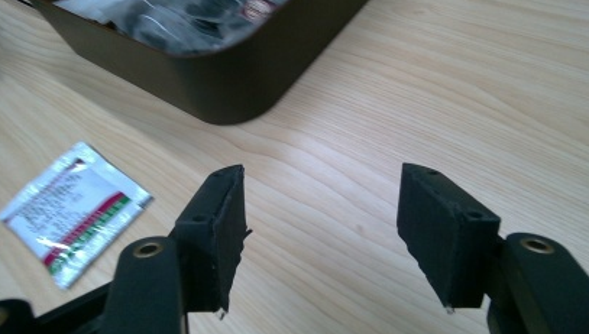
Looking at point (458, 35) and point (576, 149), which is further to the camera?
point (458, 35)

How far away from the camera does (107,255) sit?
190 mm

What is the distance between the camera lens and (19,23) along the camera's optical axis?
0.356 m

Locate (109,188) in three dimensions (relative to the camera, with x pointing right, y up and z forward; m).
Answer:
(-0.126, -0.015, 0.214)

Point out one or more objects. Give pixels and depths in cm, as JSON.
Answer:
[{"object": "sachet", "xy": [71, 208], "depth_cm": 21.0}]

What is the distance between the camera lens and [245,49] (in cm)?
18.3

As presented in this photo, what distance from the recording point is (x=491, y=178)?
0.181 m

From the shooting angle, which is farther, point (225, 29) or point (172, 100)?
point (172, 100)

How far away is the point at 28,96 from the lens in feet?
0.929

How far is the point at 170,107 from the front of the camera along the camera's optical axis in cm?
24.8

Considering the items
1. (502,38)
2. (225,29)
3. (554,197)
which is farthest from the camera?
(502,38)

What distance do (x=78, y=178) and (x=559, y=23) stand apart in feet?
1.228

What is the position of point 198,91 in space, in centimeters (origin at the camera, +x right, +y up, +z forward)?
(-6.1, 4.8, 20.2)

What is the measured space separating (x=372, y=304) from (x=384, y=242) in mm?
33

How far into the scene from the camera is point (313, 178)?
0.647ft

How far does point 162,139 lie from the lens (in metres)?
0.232

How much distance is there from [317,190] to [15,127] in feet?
0.861

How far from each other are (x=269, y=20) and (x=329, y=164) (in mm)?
94
